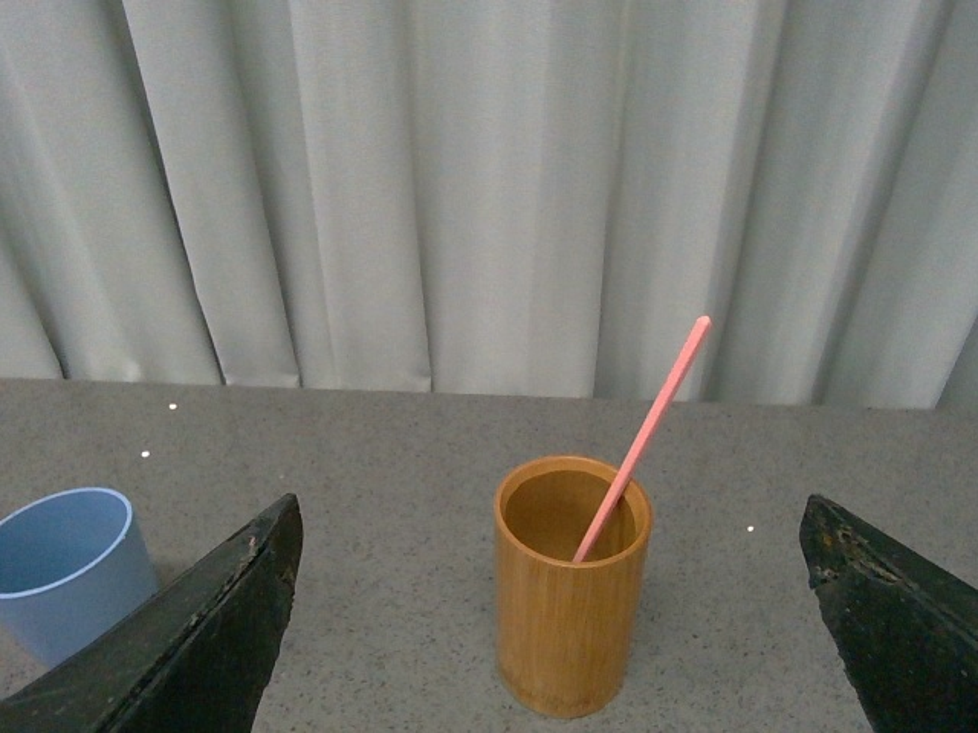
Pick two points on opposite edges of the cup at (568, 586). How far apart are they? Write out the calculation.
Physical size ≈ 7.4 cm
Endpoints: (497, 586), (641, 586)
Size in pixels = 641 - 497 = 144 px
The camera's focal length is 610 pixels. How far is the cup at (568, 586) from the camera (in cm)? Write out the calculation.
Depth = focal length * physical size / size in pixels = 610 * 7.4 / 144 = 31.3 cm
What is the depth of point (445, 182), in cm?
55.3
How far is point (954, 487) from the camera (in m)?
0.512
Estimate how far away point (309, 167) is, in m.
0.512
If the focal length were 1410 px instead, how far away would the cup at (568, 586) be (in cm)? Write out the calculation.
Depth = focal length * physical size / size in pixels = 1410 * 7.4 / 144 = 72.5 cm
